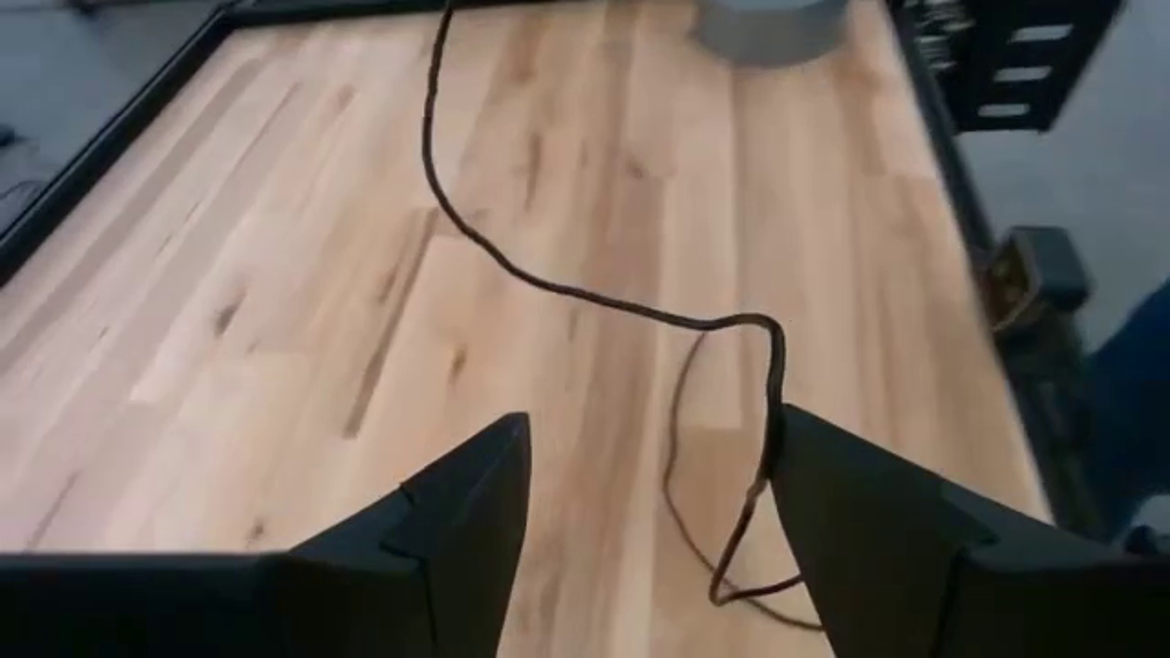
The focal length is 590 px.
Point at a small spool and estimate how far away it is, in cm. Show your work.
Pixel: (761, 33)
Endpoints: (693, 33), (843, 33)
Span in pixels = 843 − 693 = 150 px
True span ≈ 12.9 cm
Distance from the camera = focal length × true span ÷ span in pixels = 590 × 12.9 ÷ 150 = 50.7 cm
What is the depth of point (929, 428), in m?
0.310
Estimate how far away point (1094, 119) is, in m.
1.449
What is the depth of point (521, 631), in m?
0.279
